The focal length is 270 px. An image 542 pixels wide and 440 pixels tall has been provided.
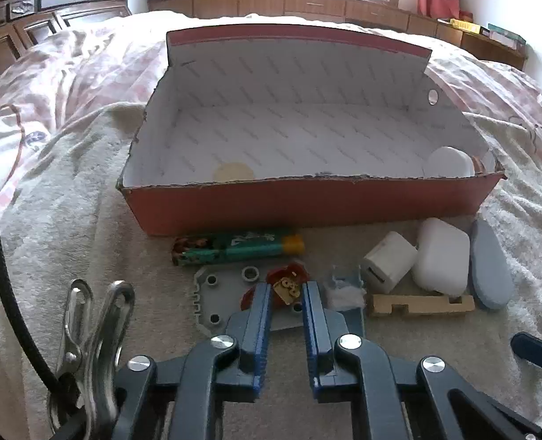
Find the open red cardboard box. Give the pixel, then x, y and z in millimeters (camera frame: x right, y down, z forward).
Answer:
(311, 206), at (23, -8, 157)

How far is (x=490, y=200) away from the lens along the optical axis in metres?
0.207

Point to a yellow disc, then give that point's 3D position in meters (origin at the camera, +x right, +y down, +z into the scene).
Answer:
(233,171), at (-0.027, -0.034, 0.190)

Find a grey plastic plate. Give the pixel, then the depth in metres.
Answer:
(218, 294), 0.150 metres

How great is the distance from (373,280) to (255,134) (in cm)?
16.1

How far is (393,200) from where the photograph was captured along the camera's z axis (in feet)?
0.528

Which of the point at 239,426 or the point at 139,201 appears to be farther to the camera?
the point at 139,201

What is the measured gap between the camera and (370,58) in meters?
0.232

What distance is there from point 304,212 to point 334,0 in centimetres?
242.1

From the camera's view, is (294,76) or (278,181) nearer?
(278,181)

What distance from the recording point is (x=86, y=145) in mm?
226

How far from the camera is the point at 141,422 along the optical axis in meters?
0.049

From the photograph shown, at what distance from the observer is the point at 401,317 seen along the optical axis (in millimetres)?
143

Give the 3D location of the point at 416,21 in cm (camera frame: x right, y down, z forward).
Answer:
(127.5, -181.0, 171.6)

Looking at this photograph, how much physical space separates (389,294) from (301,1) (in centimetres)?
240.7

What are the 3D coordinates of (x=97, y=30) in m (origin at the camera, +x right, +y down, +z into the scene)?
(-0.469, -0.495, 0.476)

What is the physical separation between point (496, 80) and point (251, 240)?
75.0cm

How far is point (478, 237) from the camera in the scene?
164 millimetres

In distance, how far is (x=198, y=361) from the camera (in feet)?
0.233

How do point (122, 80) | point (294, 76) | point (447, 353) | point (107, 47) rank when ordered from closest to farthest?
point (447, 353), point (294, 76), point (122, 80), point (107, 47)

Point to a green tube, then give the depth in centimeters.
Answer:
(240, 248), 15.6 centimeters
